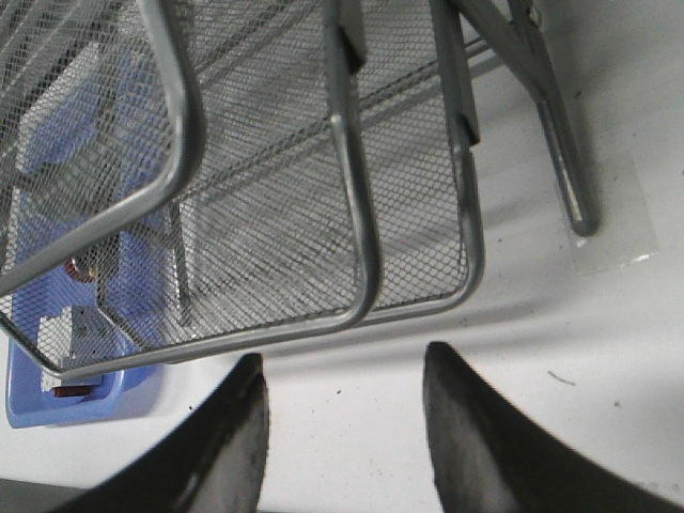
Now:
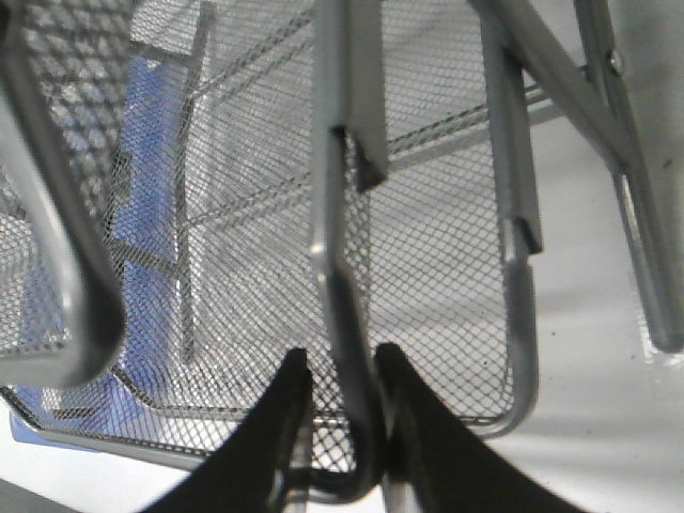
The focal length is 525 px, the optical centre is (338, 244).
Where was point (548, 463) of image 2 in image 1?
[502, 342]
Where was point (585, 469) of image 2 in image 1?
[530, 341]
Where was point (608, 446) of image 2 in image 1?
[547, 318]
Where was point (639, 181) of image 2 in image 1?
[556, 106]
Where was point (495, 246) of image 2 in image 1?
[450, 177]
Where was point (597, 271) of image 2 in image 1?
[531, 185]
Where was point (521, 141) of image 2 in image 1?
[460, 63]
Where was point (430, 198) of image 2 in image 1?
[395, 147]
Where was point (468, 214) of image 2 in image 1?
[427, 155]
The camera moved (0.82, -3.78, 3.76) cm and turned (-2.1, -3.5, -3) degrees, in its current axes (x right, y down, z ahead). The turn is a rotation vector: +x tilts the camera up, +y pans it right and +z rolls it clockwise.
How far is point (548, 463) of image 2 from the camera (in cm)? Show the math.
Match in image 1: (502, 342)
Lens distortion: small
With the camera's turn undone = (502, 342) rotated by (2.1, 3.5, 3) degrees = (532, 333)
Disparity in y = 333 − 463 = -130 px
Pixels from centre = 333 − 244 = 89 px
Depth = (focal length × move down − pixels from centre × move ahead) / disparity = (525 × (-3.78) − 89 × 3.76) / (-130) = (-1984.5 − 334.64) / (-130) = -2319.14 / (-130) = 17.8 cm
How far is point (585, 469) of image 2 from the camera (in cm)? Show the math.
Match in image 1: (530, 341)
Lens distortion: small
With the camera's turn undone = (530, 341) rotated by (2.1, 3.5, 3) degrees = (561, 334)
Disparity in y = 334 − 469 = -135 px
Pixels from centre = 334 − 244 = 90 px
Depth = (focal length × move down − pixels from centre × move ahead) / disparity = (525 × (-3.78) − 90 × 3.76) / (-135) = (-1984.5 − 338.4) / (-135) = -2322.9 / (-135) = 17.2 cm
